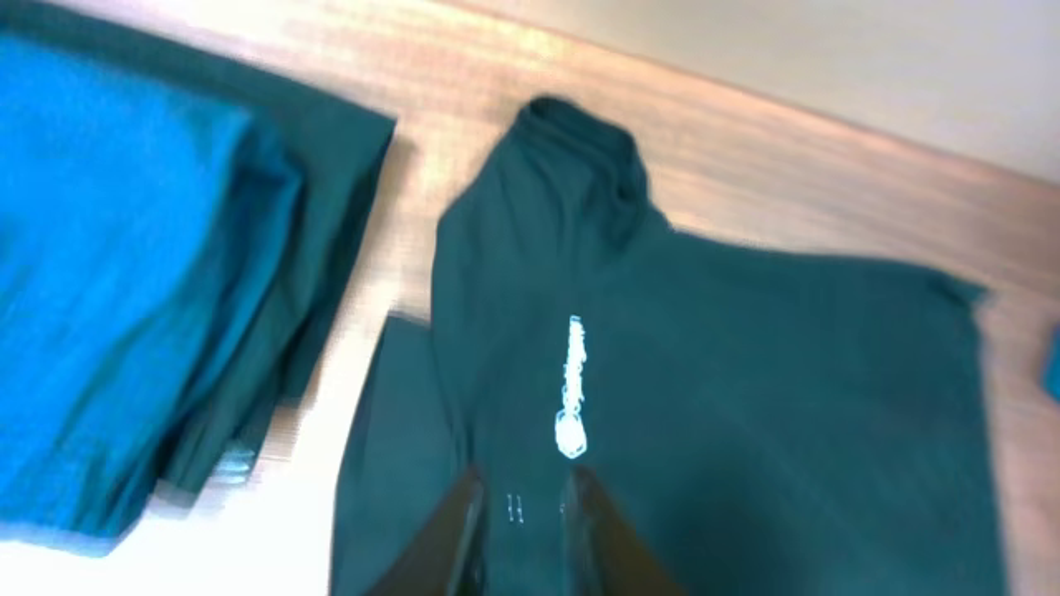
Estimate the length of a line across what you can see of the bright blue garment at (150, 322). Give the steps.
Actual span: about 21.1 cm
Opposite edges: (150, 81), (150, 489)
Apparent span = 489 - 81 = 408 px
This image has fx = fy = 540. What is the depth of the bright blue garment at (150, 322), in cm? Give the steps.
Depth = focal length * actual span / apparent span = 540 * 21.1 / 408 = 27.9 cm
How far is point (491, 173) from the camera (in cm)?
41.5
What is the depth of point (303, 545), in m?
0.349
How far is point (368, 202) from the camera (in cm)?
38.4
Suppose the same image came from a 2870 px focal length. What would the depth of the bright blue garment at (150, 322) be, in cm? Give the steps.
Depth = focal length * actual span / apparent span = 2870 * 21.1 / 408 = 148.4 cm
